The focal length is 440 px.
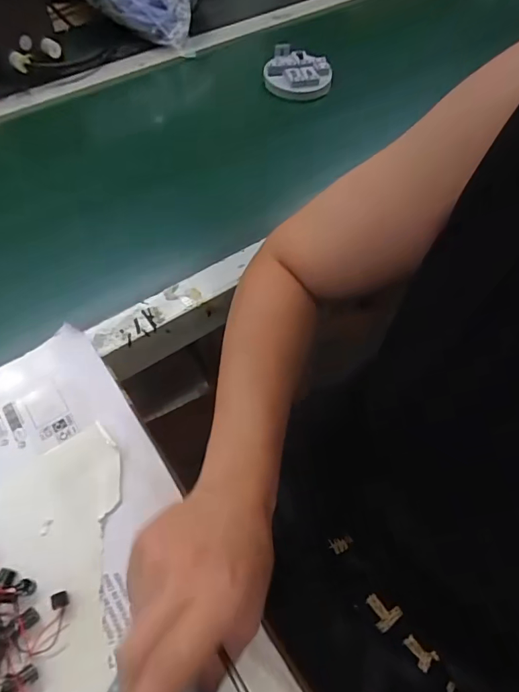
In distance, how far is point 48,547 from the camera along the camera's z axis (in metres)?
0.343

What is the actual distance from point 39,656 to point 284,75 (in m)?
0.754

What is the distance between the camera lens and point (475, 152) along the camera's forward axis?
0.243m

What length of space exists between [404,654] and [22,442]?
15.79 inches

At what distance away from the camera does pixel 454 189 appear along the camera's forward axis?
0.259 metres

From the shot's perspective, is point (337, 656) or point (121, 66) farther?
point (121, 66)

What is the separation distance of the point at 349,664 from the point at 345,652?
11 millimetres

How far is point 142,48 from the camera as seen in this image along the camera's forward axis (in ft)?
2.412

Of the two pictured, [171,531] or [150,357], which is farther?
[150,357]

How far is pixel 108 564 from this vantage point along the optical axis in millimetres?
338

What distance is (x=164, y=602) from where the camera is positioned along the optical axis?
223 millimetres

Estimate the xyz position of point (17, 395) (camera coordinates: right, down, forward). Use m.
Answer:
(-0.224, 0.046, 0.408)

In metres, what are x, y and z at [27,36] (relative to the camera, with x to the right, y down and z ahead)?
(-0.339, -0.450, 0.665)

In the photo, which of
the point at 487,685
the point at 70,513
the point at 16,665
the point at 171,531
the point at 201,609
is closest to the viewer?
the point at 201,609

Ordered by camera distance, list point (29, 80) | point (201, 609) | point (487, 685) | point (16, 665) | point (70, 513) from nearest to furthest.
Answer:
point (201, 609) < point (16, 665) < point (70, 513) < point (487, 685) < point (29, 80)

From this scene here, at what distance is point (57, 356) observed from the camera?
421 millimetres

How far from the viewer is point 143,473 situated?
36.4cm

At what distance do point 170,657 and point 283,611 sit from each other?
25.8 cm

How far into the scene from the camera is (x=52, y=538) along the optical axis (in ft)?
1.137

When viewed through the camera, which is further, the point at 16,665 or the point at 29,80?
the point at 29,80

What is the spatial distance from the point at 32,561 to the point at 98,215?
0.579m

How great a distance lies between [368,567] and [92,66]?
801 mm

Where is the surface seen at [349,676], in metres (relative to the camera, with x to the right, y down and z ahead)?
(0.083, 0.307, 0.400)
